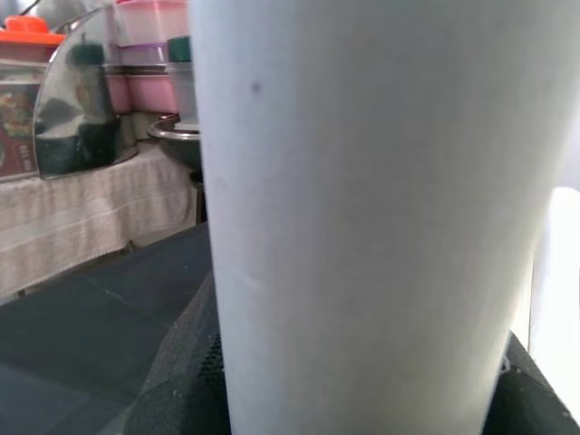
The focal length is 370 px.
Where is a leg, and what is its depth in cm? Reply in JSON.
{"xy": [381, 218], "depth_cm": 4.6}
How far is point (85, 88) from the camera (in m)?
0.783
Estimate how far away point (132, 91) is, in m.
0.914
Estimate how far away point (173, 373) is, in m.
0.061
